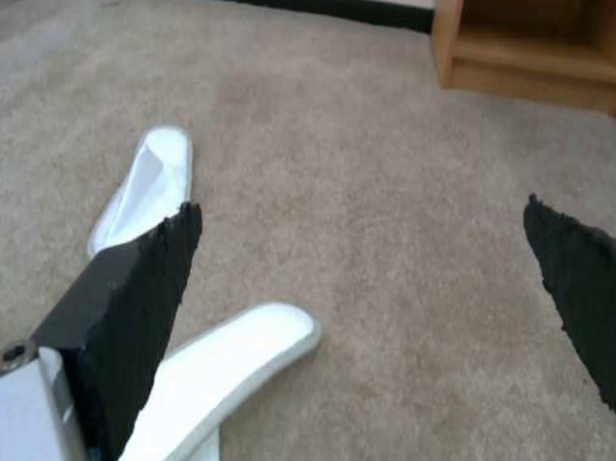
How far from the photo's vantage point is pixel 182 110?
760 millimetres

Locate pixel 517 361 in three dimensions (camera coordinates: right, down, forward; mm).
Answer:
(235, 110, 432)

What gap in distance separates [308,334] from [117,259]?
327mm

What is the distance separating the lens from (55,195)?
586 mm

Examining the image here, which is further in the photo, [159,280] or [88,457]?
[159,280]

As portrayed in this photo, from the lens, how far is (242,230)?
1.816 feet

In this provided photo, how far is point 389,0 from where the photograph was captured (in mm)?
1118

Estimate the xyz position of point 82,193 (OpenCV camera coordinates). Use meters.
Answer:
(-0.324, -0.040, 0.591)

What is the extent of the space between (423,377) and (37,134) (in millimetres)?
676

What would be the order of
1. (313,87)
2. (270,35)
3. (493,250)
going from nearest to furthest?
(493,250), (313,87), (270,35)

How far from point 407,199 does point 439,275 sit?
13.2 cm

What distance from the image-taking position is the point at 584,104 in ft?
2.792

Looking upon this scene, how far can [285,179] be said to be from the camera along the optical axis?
2.079 ft

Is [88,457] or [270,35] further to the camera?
[270,35]

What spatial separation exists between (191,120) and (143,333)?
69.1 centimetres

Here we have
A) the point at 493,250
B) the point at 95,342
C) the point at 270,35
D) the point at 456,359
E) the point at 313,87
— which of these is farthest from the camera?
the point at 270,35

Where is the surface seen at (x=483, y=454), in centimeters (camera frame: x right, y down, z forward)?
(16.5, 15.8, 36.6)

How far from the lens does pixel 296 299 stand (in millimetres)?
478

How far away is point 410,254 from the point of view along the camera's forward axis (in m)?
0.535

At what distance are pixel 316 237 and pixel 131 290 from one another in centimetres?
46.4

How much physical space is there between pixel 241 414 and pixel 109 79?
66.5 cm

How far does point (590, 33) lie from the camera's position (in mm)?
942

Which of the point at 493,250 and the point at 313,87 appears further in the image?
the point at 313,87
